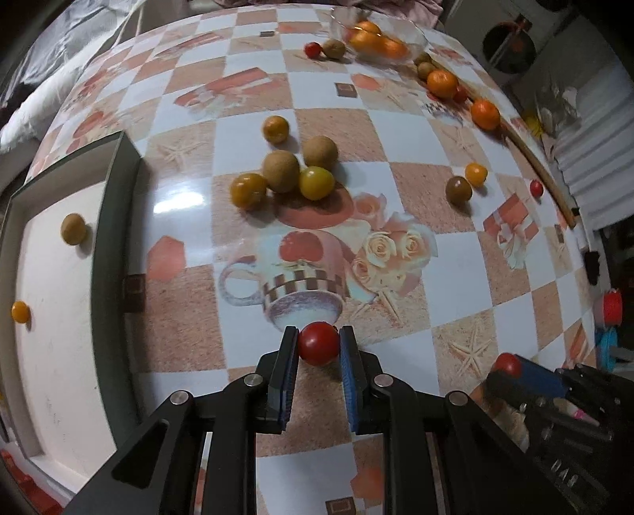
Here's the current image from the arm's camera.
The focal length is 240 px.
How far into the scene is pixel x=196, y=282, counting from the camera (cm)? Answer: 13.5 cm
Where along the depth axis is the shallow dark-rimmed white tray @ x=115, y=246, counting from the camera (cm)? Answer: 11.9 cm
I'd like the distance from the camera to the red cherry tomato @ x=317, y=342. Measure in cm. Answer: 11.0 cm
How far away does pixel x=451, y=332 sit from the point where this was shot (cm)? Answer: 14.9 cm
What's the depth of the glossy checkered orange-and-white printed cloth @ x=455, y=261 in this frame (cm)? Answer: 16.2 cm
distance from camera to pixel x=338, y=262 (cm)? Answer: 14.9 cm
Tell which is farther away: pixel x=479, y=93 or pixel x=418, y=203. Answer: pixel x=479, y=93
